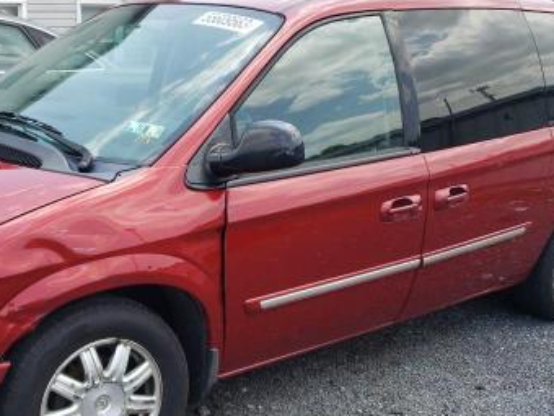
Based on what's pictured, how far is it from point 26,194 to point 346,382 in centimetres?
195

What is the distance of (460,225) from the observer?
12.7 feet

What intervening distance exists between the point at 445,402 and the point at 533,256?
3.80 feet

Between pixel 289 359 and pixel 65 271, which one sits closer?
pixel 65 271

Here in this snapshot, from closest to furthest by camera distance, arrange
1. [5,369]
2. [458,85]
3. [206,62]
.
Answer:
[5,369], [206,62], [458,85]

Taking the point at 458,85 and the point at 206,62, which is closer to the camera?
the point at 206,62

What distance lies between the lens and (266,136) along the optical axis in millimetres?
2823

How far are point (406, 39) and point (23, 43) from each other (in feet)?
15.3

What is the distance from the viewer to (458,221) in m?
3.83

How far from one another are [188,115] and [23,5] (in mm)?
10830

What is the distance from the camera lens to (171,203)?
2.80 metres

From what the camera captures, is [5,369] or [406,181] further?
[406,181]

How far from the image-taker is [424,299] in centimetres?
391

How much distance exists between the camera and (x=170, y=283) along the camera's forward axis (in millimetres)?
2792

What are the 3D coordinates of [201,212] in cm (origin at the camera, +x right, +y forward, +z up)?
(-28, 287, -2)

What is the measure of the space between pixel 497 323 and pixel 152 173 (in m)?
2.74

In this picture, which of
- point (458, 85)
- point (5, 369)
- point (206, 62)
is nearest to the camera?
point (5, 369)

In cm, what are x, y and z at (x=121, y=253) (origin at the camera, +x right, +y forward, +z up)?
(-53, 265, -16)

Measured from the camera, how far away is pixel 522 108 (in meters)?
4.21

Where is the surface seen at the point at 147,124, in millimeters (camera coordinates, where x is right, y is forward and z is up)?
(-502, 3035, 322)

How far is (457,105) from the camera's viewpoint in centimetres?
386

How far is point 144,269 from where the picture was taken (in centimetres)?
270

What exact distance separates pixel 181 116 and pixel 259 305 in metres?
0.80
